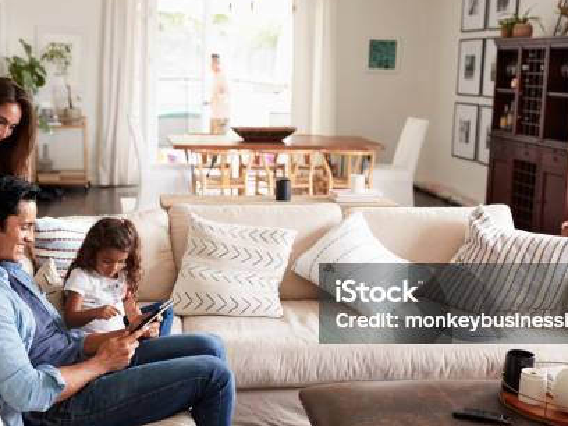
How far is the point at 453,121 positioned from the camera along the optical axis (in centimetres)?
876

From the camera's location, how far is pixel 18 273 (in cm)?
208

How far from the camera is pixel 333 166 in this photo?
7706mm

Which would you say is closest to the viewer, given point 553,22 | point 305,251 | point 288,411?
point 288,411

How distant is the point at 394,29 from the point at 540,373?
7.35m

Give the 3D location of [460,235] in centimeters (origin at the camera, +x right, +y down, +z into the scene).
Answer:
(80, 10, 365)

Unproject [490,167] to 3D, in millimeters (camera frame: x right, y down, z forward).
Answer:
(1814, -398, 7053)

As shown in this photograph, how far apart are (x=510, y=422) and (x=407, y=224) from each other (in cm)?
157

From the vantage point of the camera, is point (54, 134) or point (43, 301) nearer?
point (43, 301)

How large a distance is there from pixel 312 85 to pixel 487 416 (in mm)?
7106

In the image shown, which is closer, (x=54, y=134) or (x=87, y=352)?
(x=87, y=352)

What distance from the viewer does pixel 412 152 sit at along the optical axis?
7.20m

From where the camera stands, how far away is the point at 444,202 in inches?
332

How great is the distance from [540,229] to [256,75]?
419 centimetres

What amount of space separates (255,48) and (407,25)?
1764mm

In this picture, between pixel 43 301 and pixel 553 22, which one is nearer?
pixel 43 301

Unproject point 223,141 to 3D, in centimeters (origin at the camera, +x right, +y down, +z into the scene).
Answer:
(-52, -61, 671)

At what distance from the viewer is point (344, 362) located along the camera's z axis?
2844mm

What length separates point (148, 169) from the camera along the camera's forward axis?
6.57 meters

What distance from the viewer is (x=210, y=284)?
3174mm

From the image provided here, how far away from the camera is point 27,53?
816 cm

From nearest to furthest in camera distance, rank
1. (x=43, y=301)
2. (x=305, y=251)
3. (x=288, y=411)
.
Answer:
(x=43, y=301) < (x=288, y=411) < (x=305, y=251)

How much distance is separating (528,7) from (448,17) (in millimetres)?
1742
